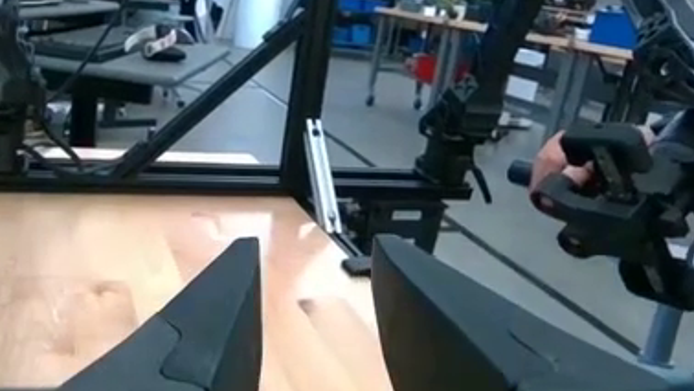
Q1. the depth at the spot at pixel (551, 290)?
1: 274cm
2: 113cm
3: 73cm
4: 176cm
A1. 1

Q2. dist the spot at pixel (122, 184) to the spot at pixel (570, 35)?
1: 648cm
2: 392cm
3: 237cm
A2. 2

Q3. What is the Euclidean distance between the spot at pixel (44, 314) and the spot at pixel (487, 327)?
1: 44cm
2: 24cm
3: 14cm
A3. 1

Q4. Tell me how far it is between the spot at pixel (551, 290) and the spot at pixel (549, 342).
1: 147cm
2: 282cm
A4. 2

